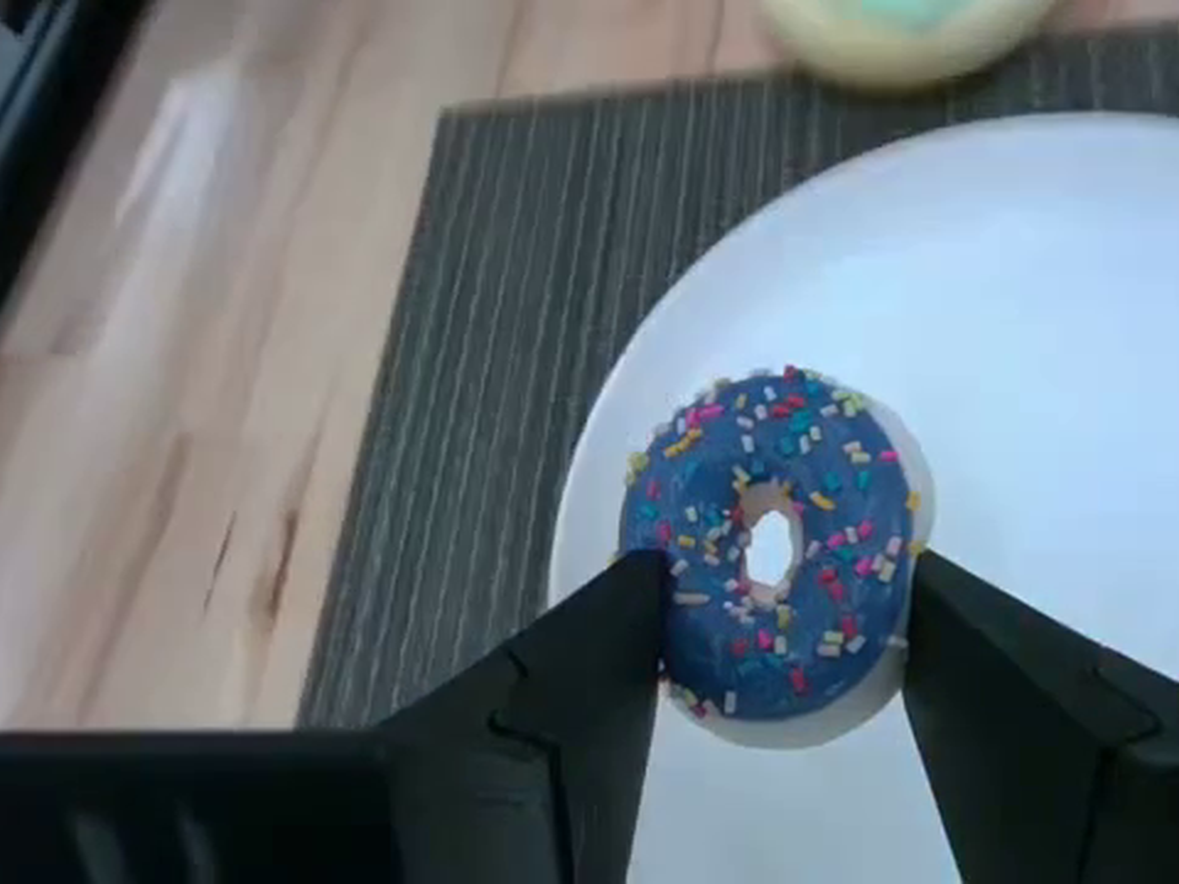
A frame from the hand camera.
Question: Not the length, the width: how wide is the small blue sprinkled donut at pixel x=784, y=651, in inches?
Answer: 1.5 in

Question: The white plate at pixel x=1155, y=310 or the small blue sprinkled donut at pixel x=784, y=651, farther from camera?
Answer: the white plate

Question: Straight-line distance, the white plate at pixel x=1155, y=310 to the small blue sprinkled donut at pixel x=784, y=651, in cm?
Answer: 13.1 cm

